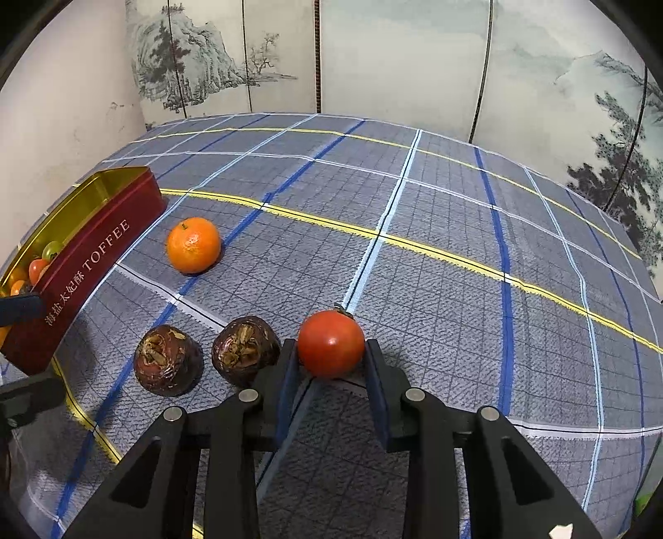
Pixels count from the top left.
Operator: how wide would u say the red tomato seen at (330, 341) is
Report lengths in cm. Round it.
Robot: Around 3 cm across.
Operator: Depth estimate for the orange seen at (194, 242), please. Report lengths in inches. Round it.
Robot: Depth: 6 in.
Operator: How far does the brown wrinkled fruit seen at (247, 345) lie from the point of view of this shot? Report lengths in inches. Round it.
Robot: Its depth is about 4 in.
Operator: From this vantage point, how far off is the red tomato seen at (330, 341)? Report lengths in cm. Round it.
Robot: Roughly 10 cm.
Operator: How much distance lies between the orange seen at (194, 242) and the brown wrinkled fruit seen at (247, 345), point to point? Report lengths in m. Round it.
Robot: 0.08 m
